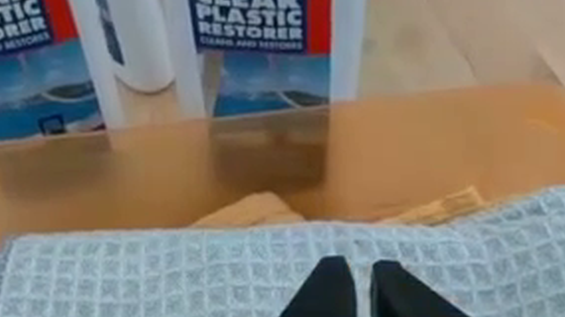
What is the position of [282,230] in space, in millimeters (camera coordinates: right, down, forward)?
(0, 23, 203)

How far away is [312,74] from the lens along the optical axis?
245 mm

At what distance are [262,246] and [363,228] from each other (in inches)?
1.26

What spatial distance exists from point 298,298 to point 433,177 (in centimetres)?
19.7

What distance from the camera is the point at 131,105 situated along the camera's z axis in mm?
356

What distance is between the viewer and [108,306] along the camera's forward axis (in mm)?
187

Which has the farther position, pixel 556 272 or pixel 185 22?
pixel 185 22

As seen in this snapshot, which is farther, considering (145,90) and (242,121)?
(145,90)

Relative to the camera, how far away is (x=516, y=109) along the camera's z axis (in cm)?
25.7

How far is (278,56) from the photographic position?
0.785 ft

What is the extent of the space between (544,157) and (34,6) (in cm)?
20.3

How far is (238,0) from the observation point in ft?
0.727

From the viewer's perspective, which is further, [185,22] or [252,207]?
[252,207]

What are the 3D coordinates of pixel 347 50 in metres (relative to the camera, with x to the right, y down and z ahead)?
(0.025, -0.040, 0.241)

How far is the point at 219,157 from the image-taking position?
0.269m

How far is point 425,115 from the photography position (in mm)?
257

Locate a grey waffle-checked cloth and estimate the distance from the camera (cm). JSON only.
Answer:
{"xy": [201, 296], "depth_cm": 18.8}

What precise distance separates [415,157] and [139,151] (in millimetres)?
113
